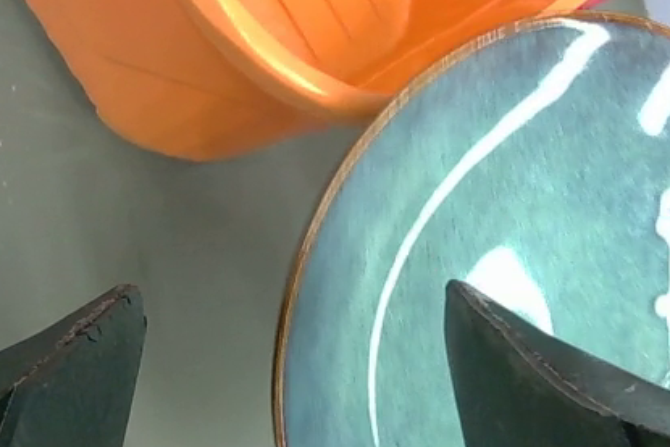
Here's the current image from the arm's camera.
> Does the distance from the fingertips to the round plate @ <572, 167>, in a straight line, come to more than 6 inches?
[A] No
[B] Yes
[A] No
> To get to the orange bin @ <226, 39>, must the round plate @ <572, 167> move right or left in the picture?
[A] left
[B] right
[A] left
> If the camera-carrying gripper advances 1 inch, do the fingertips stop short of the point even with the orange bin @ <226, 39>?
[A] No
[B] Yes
[B] Yes
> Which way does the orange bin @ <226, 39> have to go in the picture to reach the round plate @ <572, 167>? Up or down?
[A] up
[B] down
[B] down
